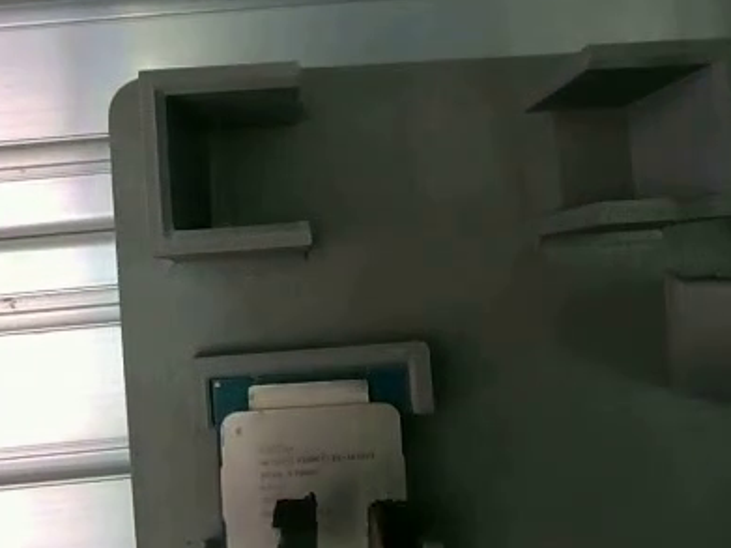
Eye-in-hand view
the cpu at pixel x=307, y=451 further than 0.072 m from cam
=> yep
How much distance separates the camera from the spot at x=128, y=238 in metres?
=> approx. 0.184 m
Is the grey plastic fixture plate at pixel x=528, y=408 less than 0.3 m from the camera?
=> yep
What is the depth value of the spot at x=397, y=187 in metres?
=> approx. 0.191 m
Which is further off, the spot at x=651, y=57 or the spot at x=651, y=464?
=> the spot at x=651, y=464
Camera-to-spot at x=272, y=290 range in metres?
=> approx. 0.188 m
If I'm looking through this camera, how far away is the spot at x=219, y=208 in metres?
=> approx. 0.186 m
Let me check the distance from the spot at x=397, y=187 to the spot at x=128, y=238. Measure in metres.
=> approx. 0.070 m
